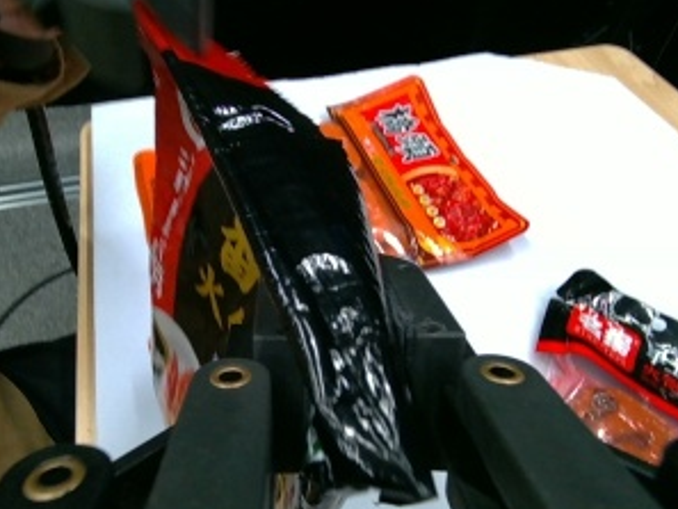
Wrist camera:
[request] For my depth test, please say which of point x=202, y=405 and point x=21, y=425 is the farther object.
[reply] point x=21, y=425
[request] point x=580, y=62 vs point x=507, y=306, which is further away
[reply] point x=580, y=62
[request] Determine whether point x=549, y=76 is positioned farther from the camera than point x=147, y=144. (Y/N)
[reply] Y
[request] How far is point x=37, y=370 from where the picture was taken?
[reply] 0.362 m
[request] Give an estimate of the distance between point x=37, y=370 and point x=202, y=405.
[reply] 0.376 m
